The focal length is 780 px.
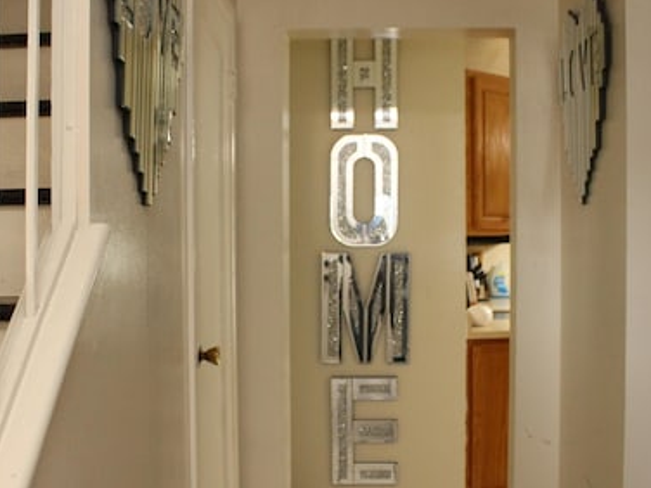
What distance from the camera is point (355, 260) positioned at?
12.3 feet

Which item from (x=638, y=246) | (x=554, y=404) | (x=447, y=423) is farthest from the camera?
(x=447, y=423)

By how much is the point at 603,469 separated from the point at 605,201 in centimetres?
78

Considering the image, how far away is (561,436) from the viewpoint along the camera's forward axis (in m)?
2.75

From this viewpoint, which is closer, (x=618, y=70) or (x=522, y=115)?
(x=618, y=70)

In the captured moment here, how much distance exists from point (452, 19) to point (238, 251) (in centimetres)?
113

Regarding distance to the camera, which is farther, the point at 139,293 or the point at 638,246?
the point at 638,246

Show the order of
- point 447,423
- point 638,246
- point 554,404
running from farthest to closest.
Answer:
point 447,423
point 554,404
point 638,246

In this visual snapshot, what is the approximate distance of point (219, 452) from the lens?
2519 mm

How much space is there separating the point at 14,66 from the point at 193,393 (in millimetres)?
943

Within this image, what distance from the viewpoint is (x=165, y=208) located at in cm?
190

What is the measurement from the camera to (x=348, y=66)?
12.2 ft

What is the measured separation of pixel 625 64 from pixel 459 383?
6.75 ft

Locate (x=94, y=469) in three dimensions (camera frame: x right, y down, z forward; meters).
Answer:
(-0.41, 0.40, 1.37)

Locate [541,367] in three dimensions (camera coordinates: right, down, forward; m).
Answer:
(0.77, 0.44, 2.78)

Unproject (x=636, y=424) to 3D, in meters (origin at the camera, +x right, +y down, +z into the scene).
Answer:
(0.82, 0.48, 2.03)

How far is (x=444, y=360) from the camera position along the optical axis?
12.3 feet

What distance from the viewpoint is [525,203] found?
2.78 meters

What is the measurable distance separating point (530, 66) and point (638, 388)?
1.27 metres

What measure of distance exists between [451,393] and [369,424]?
1.39 ft

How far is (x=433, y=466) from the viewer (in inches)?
147

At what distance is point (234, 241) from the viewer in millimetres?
2739

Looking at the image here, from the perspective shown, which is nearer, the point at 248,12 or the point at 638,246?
the point at 638,246
